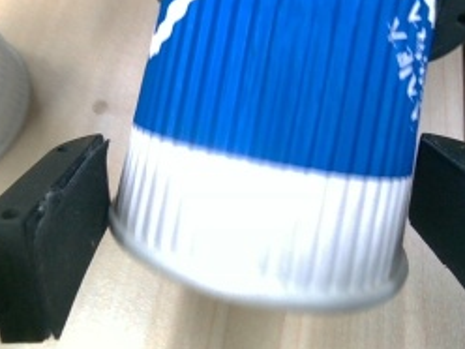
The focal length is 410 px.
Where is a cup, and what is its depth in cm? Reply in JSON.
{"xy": [257, 209], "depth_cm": 7.3}
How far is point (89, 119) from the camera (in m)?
0.173
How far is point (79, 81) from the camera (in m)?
0.181
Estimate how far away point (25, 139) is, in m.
0.171
